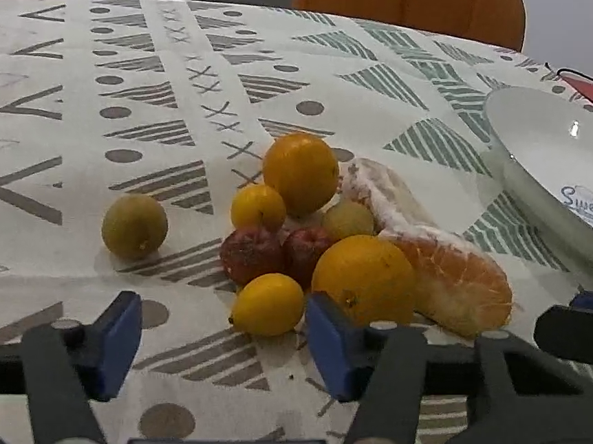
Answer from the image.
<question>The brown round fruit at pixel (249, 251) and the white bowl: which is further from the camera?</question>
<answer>white bowl</answer>
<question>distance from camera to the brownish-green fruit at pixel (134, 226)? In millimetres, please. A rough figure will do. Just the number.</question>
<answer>204</answer>
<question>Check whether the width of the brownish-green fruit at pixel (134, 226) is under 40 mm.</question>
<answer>Yes.</answer>
